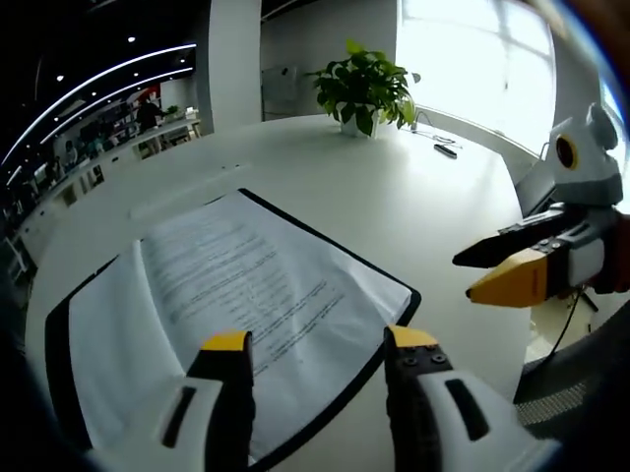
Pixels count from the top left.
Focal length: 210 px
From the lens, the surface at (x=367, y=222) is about 10.7 inches away.
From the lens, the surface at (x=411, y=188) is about 14.3 inches away.
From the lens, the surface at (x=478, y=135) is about 53.8 inches away.
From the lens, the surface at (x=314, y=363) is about 4.9 inches away.
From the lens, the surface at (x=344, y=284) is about 7.0 inches away.
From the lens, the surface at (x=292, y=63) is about 90.1 inches away.
